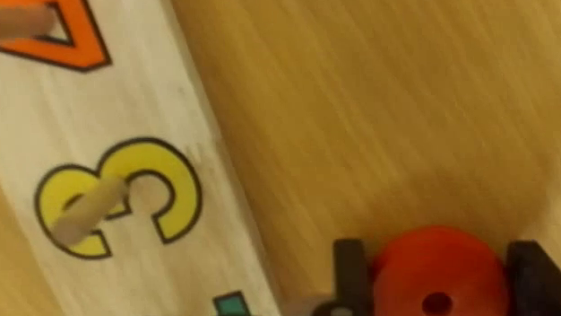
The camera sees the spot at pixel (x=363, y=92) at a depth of 0.16 metres.
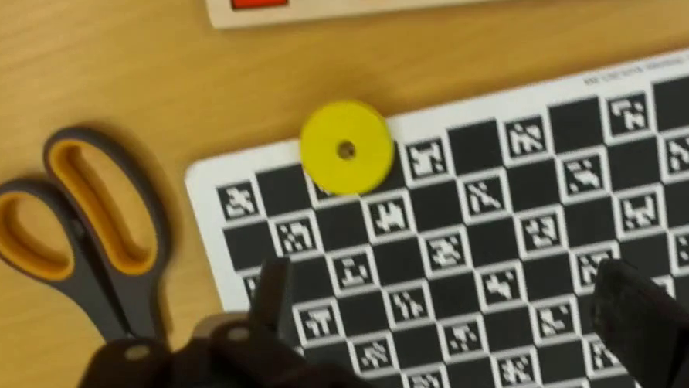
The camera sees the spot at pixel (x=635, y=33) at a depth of 0.22 metres.
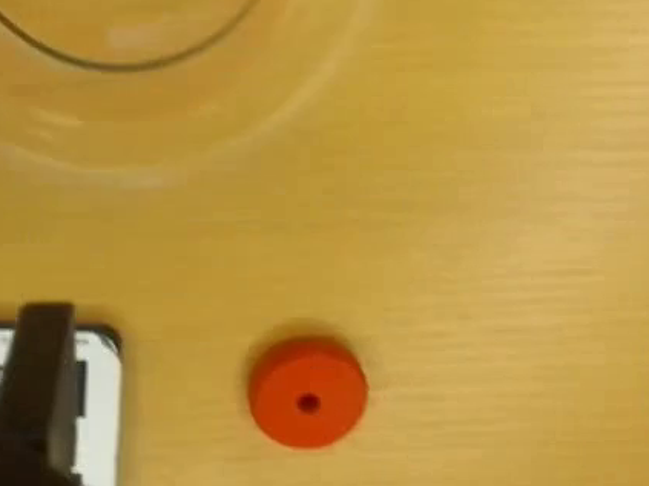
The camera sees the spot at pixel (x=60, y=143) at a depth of 0.31 metres.
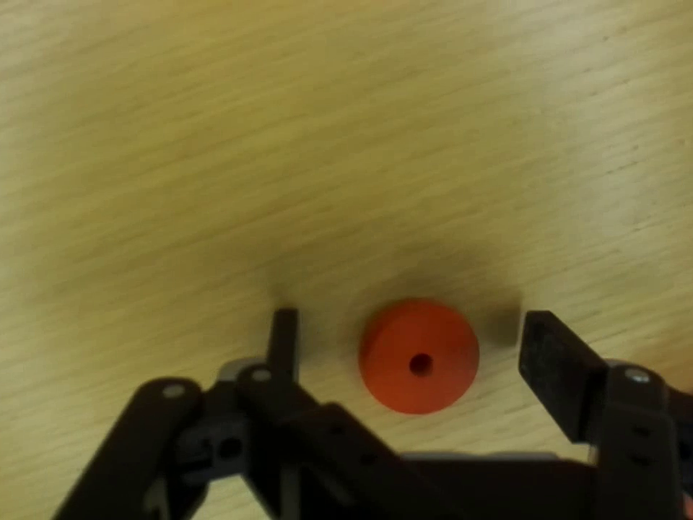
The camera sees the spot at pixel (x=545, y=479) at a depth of 0.09 metres.
